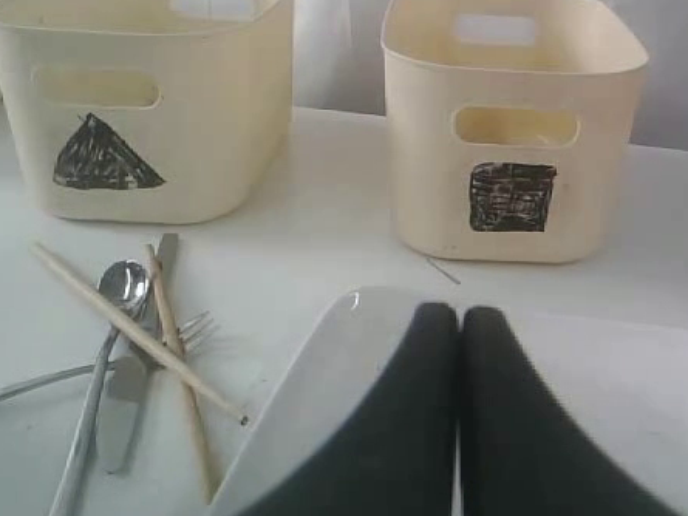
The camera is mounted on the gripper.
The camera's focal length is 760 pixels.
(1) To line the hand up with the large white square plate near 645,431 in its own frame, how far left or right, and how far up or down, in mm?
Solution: Right: 100 mm and down: 203 mm.
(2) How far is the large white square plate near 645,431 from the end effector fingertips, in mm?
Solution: 315 mm.
